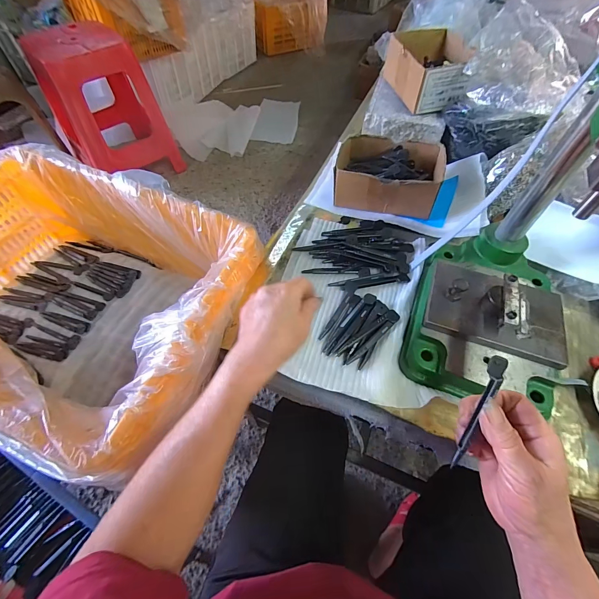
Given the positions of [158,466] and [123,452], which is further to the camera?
[123,452]

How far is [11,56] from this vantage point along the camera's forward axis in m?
1.31

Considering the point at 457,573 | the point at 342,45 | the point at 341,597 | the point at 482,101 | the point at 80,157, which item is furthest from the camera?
the point at 342,45

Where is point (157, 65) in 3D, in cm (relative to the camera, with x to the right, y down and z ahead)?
(-57.4, -94.8, 127.6)

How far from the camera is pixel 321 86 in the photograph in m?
1.67

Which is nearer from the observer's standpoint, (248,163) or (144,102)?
(144,102)

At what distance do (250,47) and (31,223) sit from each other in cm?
176.0

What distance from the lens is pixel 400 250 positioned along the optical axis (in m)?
0.47

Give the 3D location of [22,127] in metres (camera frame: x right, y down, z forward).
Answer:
(-1.182, -0.734, 1.346)

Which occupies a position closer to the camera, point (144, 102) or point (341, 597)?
point (341, 597)

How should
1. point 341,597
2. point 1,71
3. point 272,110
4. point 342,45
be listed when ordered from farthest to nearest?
point 342,45, point 272,110, point 1,71, point 341,597

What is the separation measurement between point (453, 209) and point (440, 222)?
36 millimetres

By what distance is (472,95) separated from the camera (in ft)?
1.63

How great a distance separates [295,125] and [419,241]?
130.8 centimetres

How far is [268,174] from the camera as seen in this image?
1371 millimetres

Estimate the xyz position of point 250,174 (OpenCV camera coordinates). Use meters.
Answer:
(-0.211, -0.537, 1.357)

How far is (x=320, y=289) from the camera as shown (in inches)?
17.48

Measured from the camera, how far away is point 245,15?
164.1 centimetres

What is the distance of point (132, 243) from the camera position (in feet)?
2.04

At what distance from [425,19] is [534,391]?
93.2cm

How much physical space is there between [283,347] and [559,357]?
0.982 ft

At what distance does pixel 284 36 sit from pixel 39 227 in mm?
1984

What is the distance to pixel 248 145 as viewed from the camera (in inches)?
57.40
